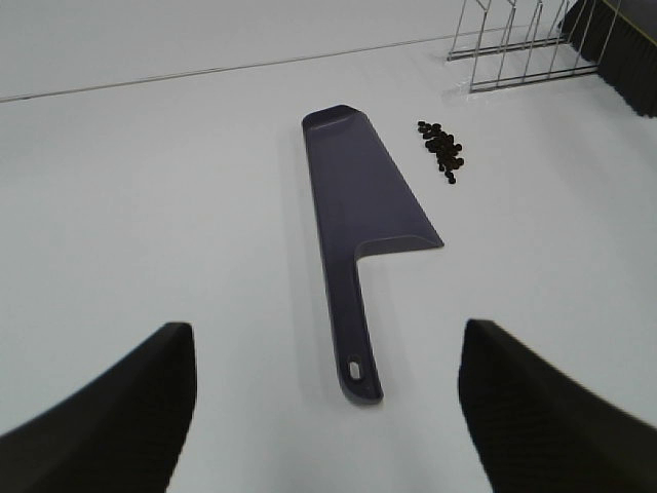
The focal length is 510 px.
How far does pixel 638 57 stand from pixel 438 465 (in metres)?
0.519

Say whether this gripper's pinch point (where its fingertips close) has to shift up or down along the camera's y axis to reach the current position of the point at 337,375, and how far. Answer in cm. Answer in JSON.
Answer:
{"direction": "down", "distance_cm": 8.7}

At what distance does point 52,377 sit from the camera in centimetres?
39.9

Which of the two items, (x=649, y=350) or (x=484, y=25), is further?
(x=484, y=25)

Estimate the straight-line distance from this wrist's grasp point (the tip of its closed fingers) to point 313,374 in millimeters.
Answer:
293

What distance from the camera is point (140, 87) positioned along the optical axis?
656 millimetres

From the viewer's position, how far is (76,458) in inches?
2.65

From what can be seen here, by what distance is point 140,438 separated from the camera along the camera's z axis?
0.089m

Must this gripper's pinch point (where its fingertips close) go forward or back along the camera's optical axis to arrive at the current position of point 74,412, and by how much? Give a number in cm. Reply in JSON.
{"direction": "back", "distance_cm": 4.1}

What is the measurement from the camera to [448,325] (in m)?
0.429

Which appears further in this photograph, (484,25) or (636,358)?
(484,25)

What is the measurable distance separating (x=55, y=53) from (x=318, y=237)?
496mm

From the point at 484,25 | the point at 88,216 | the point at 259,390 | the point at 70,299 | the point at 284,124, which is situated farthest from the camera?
the point at 484,25

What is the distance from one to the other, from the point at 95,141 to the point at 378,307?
15.03 inches

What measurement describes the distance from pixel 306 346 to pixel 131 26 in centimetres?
58.8

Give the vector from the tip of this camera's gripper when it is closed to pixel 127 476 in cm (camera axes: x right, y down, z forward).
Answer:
(-3.2, 1.0, -3.7)

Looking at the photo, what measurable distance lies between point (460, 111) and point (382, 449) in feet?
1.362

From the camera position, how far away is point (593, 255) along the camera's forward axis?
0.478 metres

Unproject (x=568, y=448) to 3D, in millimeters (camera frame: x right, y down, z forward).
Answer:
(35, 32, 73)

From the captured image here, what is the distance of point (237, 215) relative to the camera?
1.677ft

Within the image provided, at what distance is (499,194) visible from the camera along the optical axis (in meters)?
0.529

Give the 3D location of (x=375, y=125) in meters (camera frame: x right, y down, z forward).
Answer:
(0.058, -0.117, 0.606)

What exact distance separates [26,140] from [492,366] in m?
0.629

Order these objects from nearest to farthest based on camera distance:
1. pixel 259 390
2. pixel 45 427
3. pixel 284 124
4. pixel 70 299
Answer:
pixel 45 427 < pixel 259 390 < pixel 70 299 < pixel 284 124

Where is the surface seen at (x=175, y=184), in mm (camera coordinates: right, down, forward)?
(-161, -42, 540)

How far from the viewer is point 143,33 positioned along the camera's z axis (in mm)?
744

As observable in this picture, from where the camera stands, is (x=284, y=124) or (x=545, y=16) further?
(x=545, y=16)
